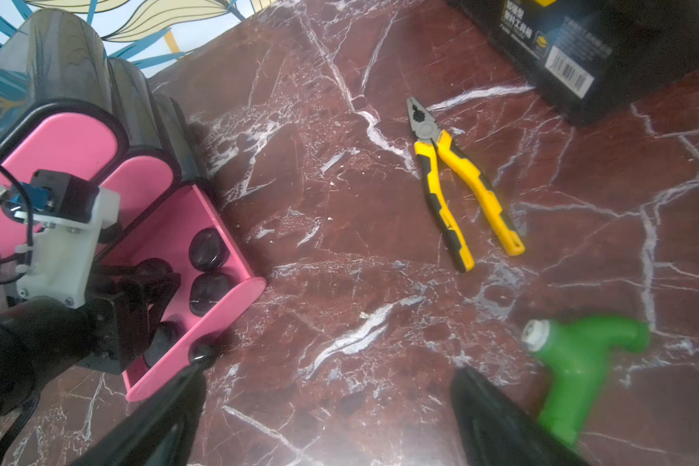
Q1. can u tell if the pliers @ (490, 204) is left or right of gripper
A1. right

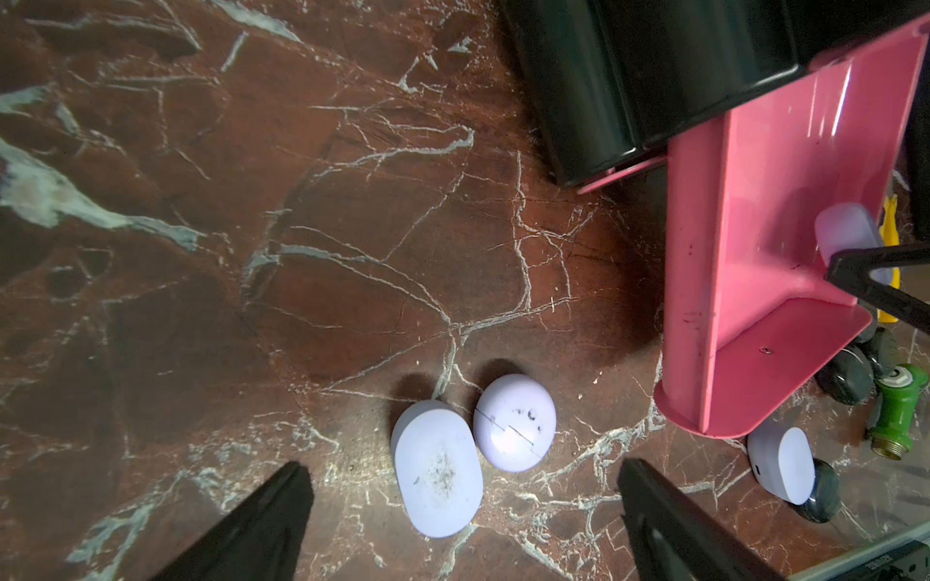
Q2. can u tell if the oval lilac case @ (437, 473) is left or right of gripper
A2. left

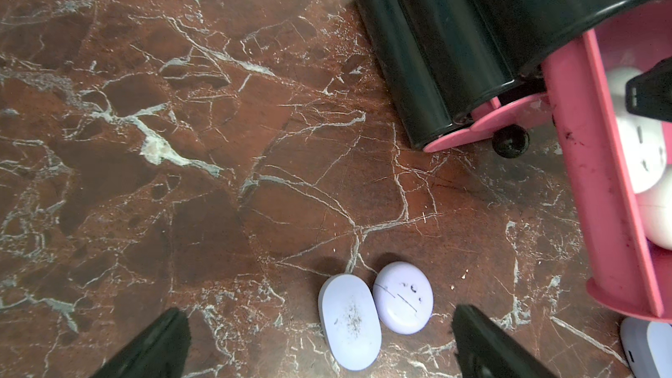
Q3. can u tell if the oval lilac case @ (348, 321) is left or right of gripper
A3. right

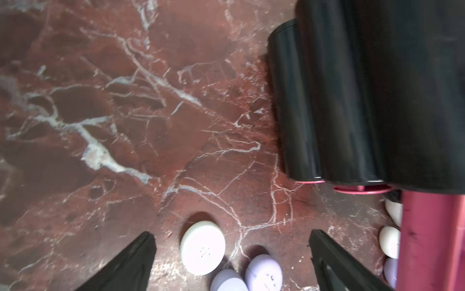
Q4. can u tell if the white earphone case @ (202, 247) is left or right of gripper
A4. left

